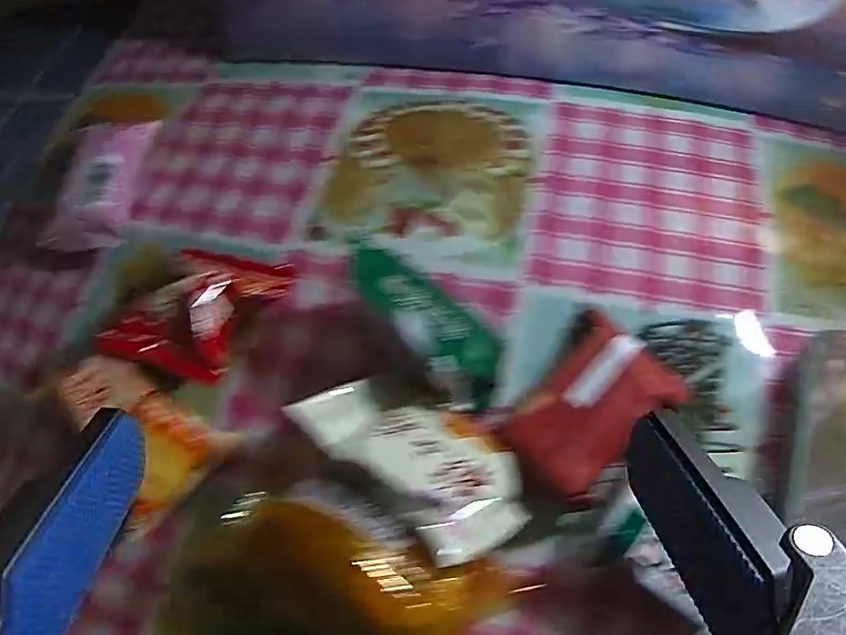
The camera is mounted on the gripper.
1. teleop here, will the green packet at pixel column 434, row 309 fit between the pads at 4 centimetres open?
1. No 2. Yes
2
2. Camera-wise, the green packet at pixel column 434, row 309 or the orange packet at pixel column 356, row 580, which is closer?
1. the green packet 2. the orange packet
2
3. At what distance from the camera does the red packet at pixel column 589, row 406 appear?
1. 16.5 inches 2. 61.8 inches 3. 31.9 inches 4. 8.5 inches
4
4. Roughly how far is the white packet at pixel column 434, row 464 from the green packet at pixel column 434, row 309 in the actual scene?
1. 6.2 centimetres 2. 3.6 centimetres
1
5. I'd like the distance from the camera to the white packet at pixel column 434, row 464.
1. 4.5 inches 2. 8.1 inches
2
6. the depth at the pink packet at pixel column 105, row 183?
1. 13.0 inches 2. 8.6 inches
1
